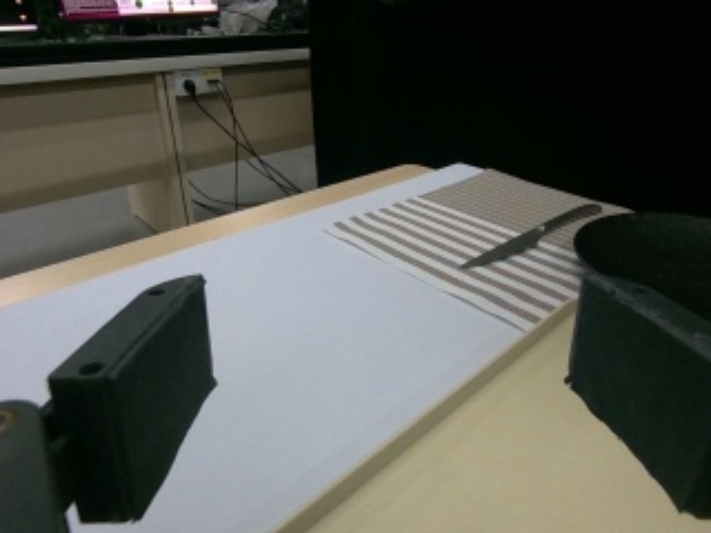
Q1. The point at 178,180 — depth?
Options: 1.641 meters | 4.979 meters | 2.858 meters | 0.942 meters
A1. 1.641 meters

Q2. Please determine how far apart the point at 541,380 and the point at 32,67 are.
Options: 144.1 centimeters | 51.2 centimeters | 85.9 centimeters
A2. 144.1 centimeters

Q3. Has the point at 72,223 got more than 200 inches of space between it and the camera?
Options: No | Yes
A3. No

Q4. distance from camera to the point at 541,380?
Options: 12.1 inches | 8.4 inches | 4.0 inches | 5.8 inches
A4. 12.1 inches

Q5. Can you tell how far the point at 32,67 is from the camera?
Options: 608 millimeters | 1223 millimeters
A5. 1223 millimeters

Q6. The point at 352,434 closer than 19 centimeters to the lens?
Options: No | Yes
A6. No

